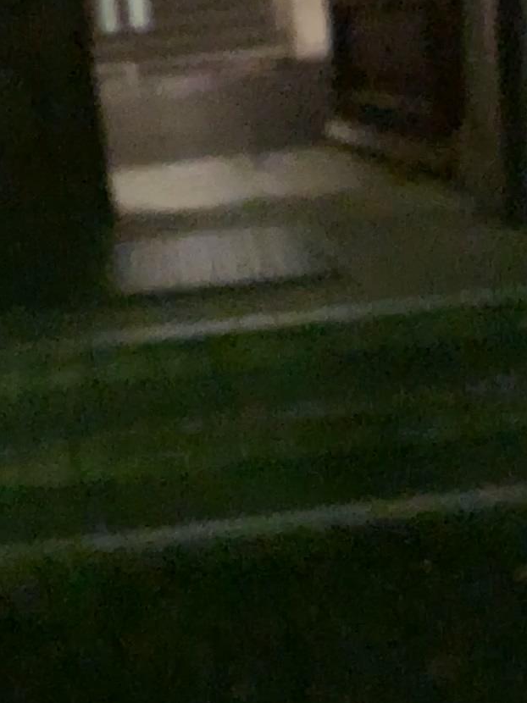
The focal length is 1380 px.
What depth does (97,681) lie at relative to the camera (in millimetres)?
2989

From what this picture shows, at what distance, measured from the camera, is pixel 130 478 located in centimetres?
363

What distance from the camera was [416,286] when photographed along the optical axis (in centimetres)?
426

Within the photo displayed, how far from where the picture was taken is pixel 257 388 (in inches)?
154

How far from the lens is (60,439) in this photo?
3.71 meters

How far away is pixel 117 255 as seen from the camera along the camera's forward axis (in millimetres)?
4731

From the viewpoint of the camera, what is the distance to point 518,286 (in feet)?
13.8

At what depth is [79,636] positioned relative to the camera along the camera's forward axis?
124 inches
